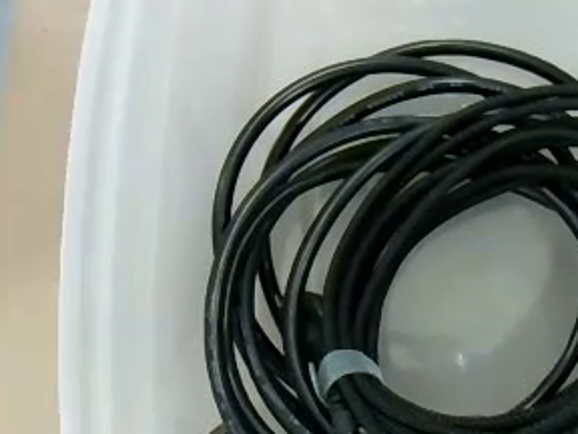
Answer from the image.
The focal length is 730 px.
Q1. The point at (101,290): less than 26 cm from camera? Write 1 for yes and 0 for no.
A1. 1

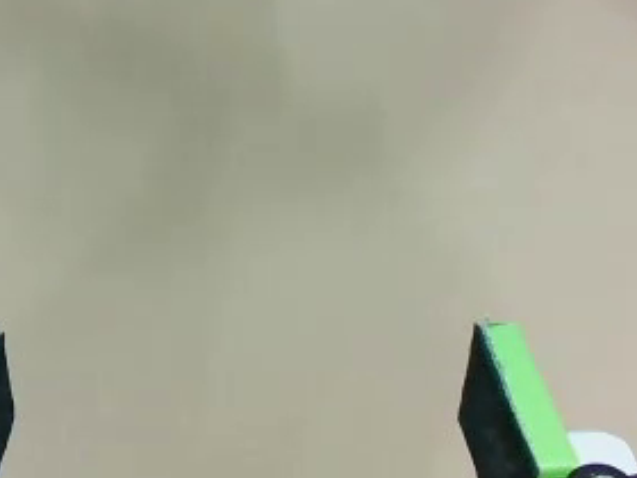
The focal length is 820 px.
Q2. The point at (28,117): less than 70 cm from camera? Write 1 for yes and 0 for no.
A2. 1

